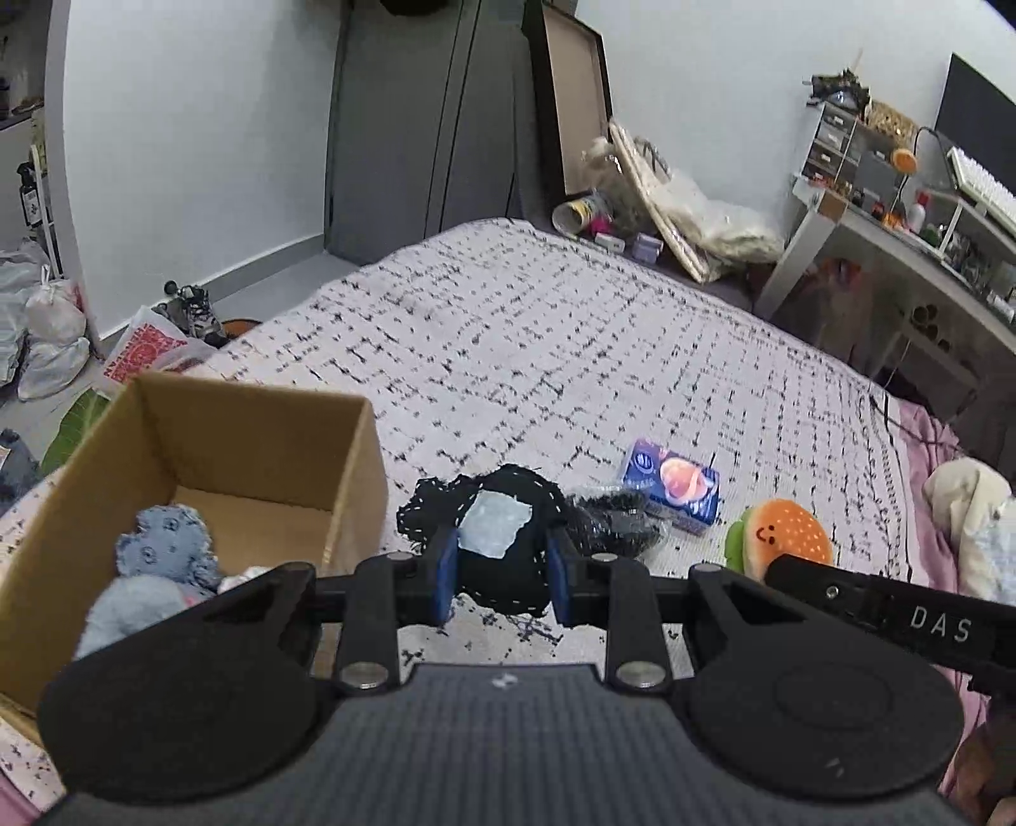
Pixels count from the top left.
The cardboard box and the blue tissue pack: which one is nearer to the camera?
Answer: cardboard box
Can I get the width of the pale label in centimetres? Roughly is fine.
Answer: 2
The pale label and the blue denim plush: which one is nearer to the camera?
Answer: pale label
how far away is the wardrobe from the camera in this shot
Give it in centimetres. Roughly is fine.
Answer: 117
